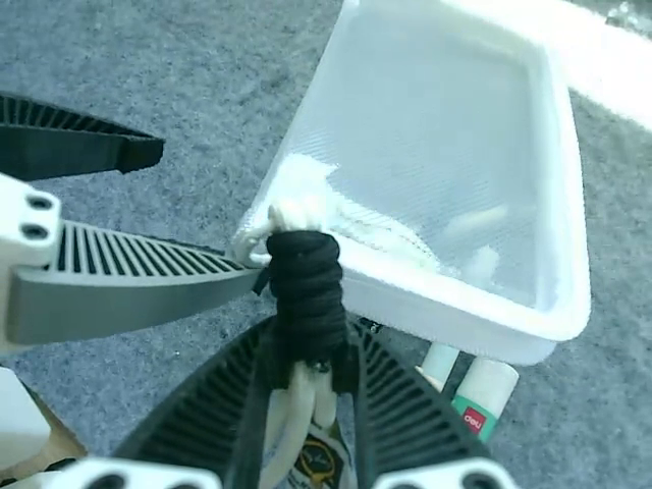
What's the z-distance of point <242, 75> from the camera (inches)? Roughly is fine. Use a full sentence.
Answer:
In this image, the depth of point <242, 75> is roughly 12 in.
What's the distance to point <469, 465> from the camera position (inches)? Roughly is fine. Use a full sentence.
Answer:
Point <469, 465> is at a depth of 3 in.
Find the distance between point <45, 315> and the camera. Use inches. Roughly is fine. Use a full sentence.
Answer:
From the viewpoint of this photo, point <45, 315> is 4 in away.
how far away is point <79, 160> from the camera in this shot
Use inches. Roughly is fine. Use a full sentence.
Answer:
Seen from the camera, point <79, 160> lies at a depth of 6 in.
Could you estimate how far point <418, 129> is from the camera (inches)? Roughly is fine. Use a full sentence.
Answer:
Point <418, 129> lies at roughly 10 in from the camera.
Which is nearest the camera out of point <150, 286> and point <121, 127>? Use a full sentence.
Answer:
Checking point <150, 286> against point <121, 127>, the one with less depth is point <150, 286>.
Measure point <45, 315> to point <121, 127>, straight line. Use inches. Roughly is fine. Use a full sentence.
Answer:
The 3D distance between point <45, 315> and point <121, 127> comes to 4 in.
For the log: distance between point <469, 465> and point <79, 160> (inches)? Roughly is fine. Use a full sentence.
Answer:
Measured in 3D, the distance from point <469, 465> to point <79, 160> is 6 in.
